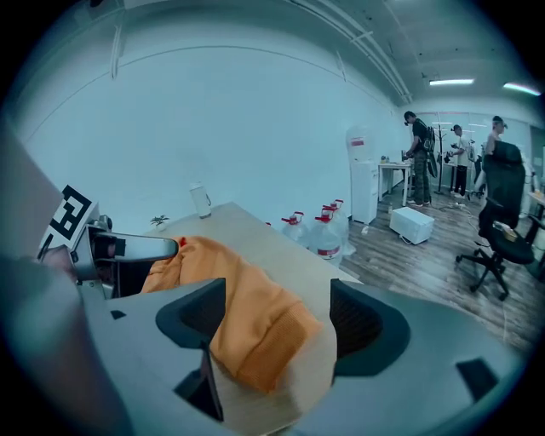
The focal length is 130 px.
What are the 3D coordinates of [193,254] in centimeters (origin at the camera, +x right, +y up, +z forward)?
(-18.5, -8.4, 26.5)

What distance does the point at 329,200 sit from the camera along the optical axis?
4.797 ft

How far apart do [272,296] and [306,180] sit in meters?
1.230

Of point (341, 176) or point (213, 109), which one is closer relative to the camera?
point (213, 109)

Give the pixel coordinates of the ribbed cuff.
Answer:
[272, 363]

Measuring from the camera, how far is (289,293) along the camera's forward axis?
0.153 metres

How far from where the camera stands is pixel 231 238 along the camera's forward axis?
1.215 feet

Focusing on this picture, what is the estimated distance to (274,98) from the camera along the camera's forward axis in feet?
2.878

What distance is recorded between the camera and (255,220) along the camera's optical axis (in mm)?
468

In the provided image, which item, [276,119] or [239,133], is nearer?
[239,133]

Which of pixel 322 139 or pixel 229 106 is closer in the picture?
pixel 229 106

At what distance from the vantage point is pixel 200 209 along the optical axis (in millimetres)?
641

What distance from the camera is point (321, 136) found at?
1.201m

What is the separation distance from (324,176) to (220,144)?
1.077 metres

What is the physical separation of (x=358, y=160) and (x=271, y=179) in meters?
1.232

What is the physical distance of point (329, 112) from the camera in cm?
118.5

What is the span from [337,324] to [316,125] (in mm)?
1543

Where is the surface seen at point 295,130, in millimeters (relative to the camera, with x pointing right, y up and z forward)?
(194, 800, 1044)
